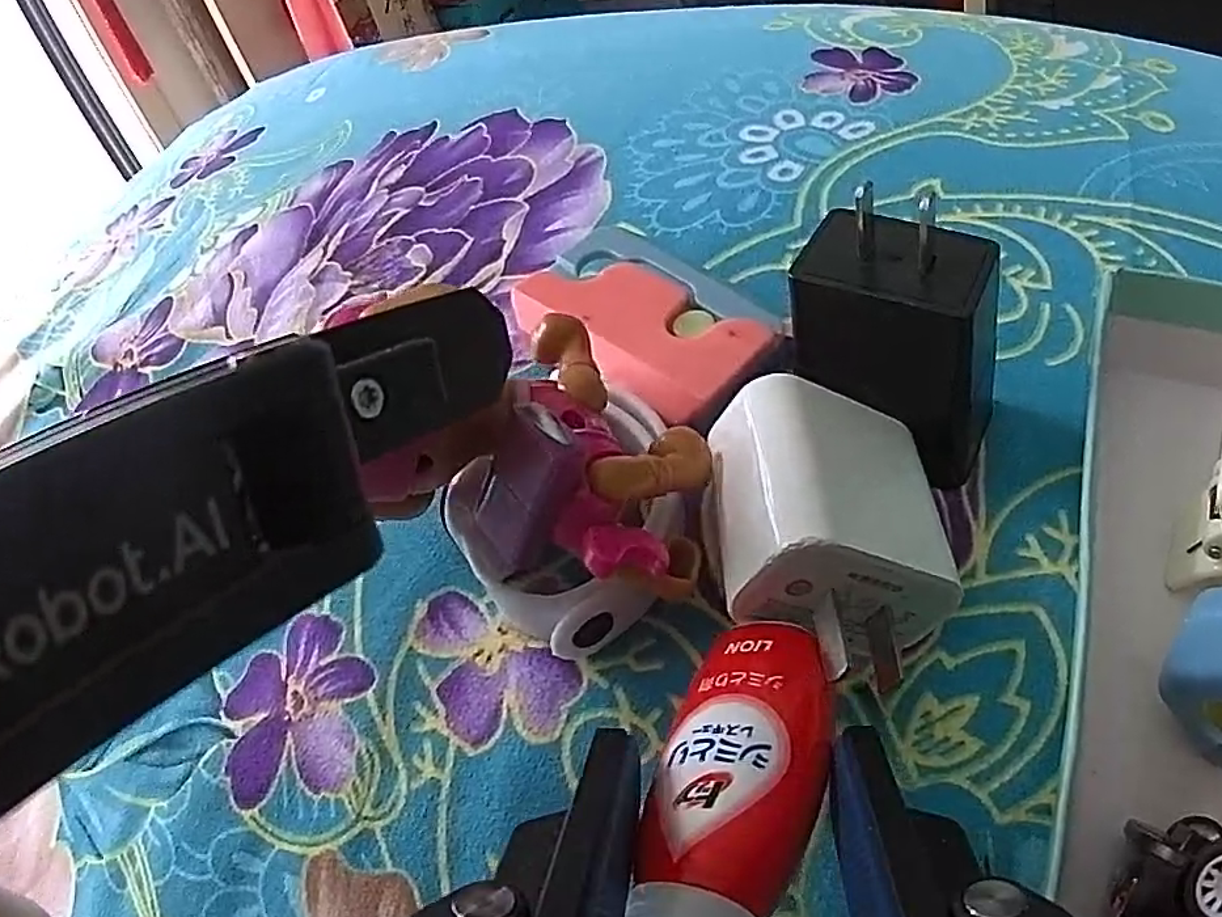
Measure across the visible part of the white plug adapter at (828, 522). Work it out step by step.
Physical span ~ 4.7 cm
Opposite edges: (712, 477), (956, 572)
Span in pixels = sqrt((956 - 712)**2 + (572 - 477)**2) = 262 px
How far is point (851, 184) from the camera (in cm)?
22.8
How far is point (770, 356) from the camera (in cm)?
18.0
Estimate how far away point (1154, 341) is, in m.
0.17
